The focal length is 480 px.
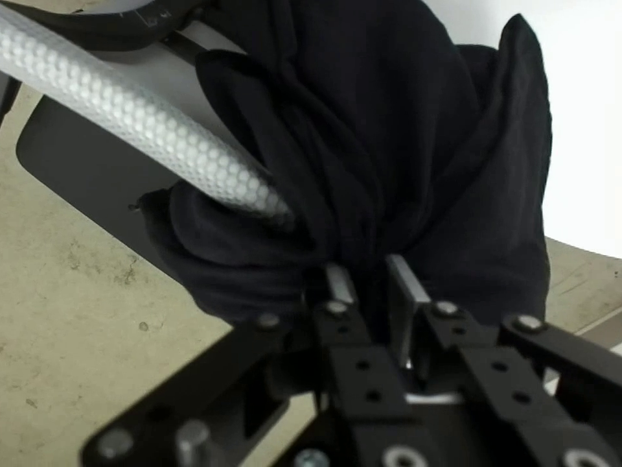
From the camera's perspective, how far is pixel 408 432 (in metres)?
0.079

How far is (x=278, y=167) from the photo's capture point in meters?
0.158

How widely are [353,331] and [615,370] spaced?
0.057m

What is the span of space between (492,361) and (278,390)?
52mm

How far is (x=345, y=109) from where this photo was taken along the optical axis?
16.1cm

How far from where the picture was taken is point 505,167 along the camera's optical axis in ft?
0.538

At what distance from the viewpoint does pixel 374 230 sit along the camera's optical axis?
0.163 metres

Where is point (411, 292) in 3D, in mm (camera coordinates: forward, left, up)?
(140, -29, -17)

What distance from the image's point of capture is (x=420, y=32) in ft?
0.538

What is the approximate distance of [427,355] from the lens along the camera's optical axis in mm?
121

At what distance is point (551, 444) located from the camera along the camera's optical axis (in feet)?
0.257

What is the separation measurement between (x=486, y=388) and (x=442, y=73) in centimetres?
11.0

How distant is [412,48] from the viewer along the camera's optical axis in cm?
16.3

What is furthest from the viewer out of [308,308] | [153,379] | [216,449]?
[153,379]

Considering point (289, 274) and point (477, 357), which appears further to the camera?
point (289, 274)

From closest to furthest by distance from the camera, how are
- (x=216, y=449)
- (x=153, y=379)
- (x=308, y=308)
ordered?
1. (x=216, y=449)
2. (x=308, y=308)
3. (x=153, y=379)

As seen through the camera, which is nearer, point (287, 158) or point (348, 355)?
point (348, 355)

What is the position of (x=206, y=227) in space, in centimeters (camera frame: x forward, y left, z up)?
(16.5, 3.7, 0.2)

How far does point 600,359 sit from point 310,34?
12.5 cm

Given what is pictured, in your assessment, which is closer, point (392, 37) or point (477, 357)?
point (477, 357)

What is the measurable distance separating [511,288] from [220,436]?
0.379 ft

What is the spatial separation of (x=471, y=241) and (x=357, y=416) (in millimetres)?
97

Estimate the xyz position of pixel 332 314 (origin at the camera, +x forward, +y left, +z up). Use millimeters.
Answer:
(128, -5, -22)
